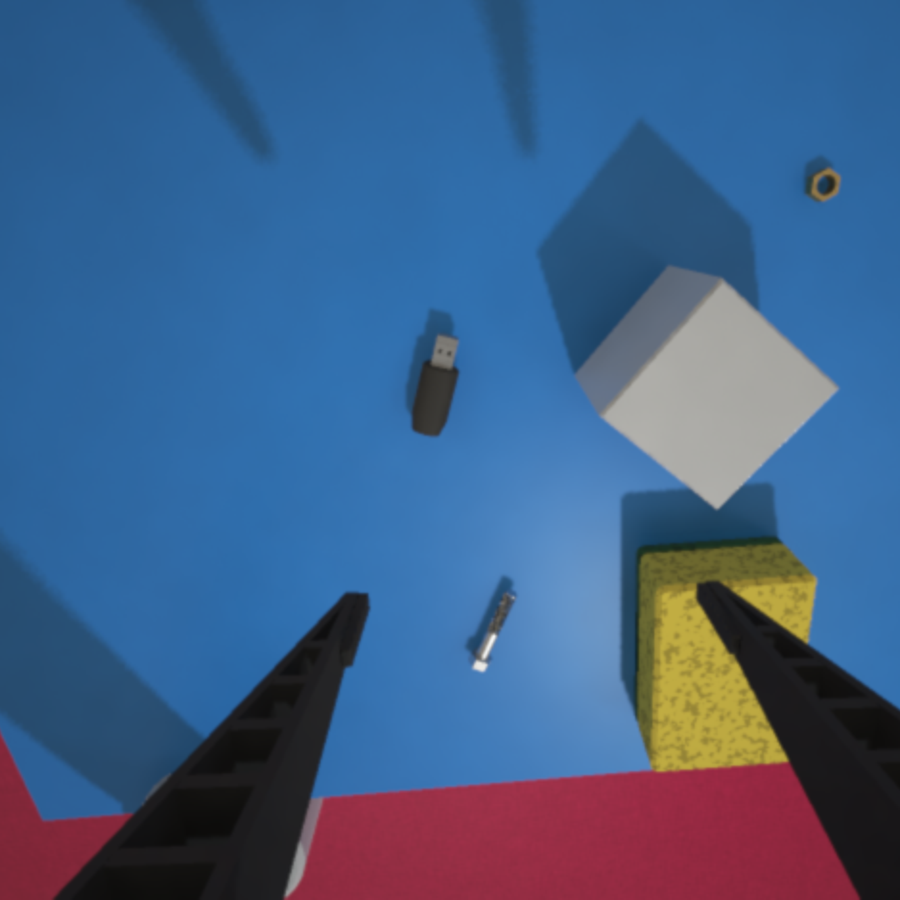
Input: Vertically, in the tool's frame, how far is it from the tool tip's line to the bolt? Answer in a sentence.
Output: I'd say 9.1 centimetres down.
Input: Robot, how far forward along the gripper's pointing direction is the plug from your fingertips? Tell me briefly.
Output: The plug: 10.1 centimetres.
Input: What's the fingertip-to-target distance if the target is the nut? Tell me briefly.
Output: 18.7 centimetres, roughly.
